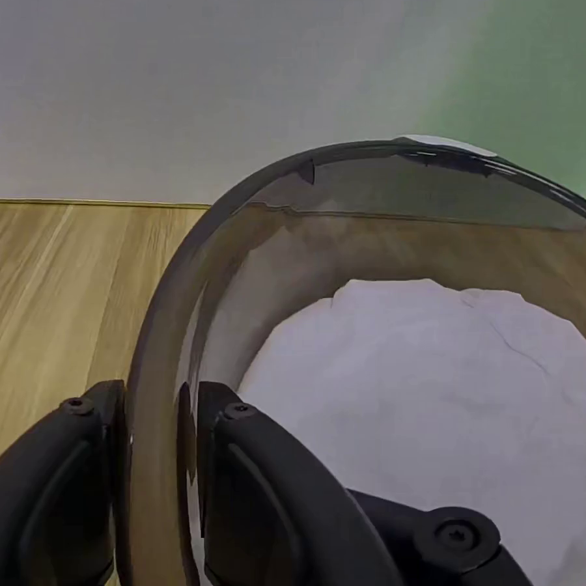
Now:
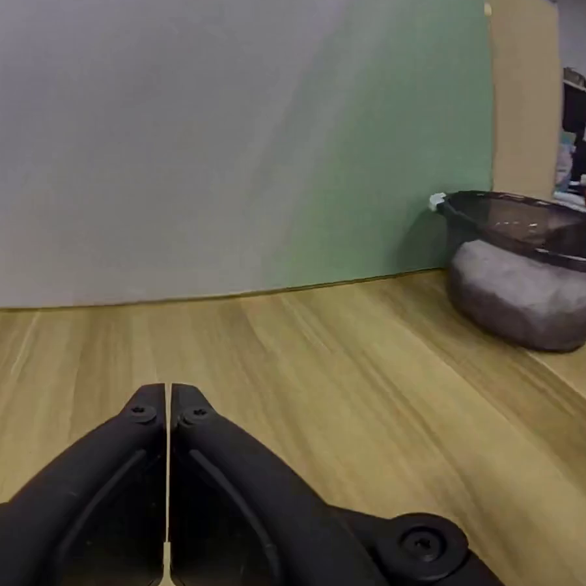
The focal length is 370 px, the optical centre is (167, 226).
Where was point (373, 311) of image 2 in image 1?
hidden
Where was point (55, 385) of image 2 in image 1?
[75, 312]
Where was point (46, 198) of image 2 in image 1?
[81, 64]
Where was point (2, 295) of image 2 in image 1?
[25, 185]
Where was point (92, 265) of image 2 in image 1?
[138, 153]
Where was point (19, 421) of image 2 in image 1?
[23, 361]
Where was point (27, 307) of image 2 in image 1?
[55, 201]
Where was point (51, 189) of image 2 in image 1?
[87, 53]
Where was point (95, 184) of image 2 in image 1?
[146, 47]
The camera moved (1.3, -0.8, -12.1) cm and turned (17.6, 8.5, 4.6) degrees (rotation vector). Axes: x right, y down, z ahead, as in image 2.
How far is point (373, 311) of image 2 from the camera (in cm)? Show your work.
Same point in image 1: hidden, so can't triangulate
Depth by eye ≈ 48.8 cm
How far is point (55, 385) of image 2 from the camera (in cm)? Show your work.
Same point in image 1: (75, 312)
Lens distortion: too large to triangulate
Depth by eye ≈ 37.9 cm
